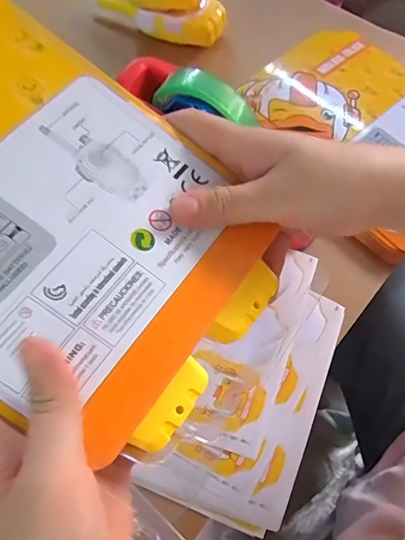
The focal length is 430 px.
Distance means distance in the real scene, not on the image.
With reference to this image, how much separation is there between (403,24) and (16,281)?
137.7cm

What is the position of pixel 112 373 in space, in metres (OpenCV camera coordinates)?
(-0.041, 0.048, 0.196)

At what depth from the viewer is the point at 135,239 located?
8.88 inches

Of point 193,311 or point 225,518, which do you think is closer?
point 193,311

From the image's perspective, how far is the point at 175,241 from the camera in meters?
0.23

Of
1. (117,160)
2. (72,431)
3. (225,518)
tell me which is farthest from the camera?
(225,518)

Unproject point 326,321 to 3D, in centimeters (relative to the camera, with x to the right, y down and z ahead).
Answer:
(11.2, 4.7, 38.2)

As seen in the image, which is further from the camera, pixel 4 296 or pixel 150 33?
pixel 150 33

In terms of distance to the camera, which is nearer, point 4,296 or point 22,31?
point 4,296

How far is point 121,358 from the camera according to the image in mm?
200

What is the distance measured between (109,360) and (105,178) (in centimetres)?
9.5

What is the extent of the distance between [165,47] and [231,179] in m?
0.38

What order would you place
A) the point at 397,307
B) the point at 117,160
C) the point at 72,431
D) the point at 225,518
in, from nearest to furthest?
the point at 72,431 → the point at 117,160 → the point at 225,518 → the point at 397,307

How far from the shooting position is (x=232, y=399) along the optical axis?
0.35 meters

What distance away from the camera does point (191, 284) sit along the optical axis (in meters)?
0.22

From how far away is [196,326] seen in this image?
0.715 feet

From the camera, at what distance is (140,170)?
242 millimetres

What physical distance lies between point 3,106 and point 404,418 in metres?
0.42

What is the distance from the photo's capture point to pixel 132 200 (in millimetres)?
234

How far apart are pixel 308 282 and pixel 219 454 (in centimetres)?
17.4

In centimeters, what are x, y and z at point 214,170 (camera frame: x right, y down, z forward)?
(0.7, -5.5, 25.2)

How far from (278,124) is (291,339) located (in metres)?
0.23

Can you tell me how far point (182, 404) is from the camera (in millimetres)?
206
